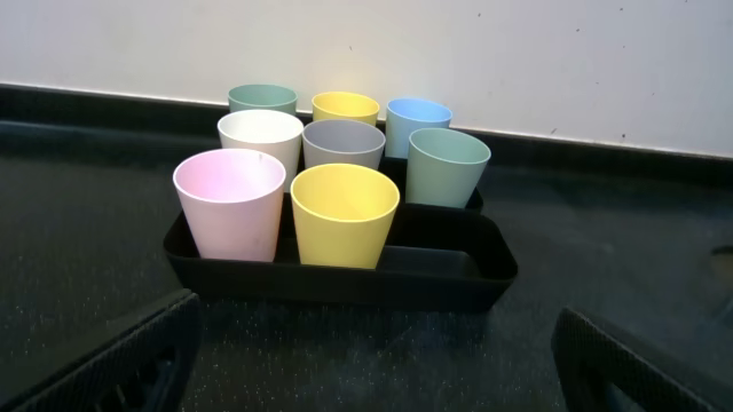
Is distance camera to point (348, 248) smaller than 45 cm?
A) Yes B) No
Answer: A
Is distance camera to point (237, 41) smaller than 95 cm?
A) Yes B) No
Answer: A
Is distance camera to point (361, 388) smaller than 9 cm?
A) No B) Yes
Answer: A
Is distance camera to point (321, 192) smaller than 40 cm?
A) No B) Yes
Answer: B
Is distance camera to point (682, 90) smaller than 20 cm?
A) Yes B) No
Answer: B
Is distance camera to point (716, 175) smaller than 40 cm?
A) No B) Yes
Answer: A
